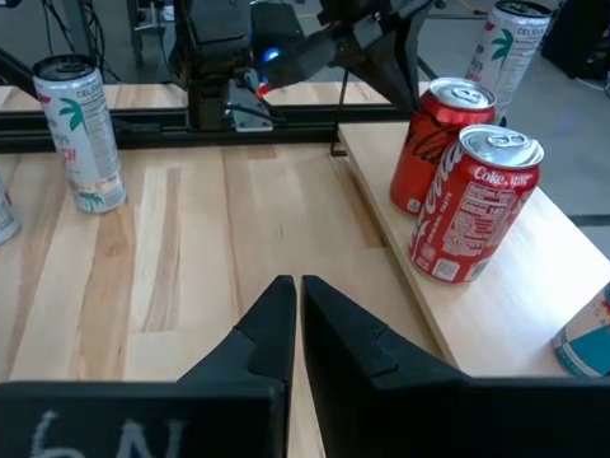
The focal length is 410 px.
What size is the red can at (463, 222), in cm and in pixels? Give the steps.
True span: about 12.6 cm
Endpoints: (436, 277), (510, 129)
Span in the image = sqrt((510 - 436)^2 + (277 - 129)^2) = 165 px
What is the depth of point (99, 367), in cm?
33.0
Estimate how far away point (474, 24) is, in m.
3.650
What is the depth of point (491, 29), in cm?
42.7
